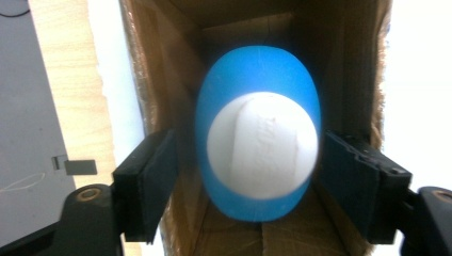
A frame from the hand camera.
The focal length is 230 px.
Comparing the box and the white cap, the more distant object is the box.
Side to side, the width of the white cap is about 0.032 m.
